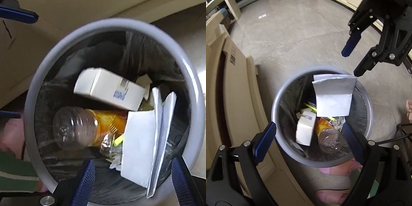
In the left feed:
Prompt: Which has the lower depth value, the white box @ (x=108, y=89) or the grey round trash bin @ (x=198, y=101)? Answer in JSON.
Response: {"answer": "grey round trash bin"}

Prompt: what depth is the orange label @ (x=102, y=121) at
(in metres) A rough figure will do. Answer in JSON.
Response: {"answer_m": 0.29}

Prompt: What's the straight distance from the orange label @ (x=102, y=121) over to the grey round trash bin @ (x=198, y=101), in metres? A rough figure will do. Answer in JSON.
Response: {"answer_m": 0.16}

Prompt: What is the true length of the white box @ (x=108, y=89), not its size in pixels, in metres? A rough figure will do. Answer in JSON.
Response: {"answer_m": 0.10}

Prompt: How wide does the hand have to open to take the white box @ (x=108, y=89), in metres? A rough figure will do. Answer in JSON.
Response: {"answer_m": 0.04}

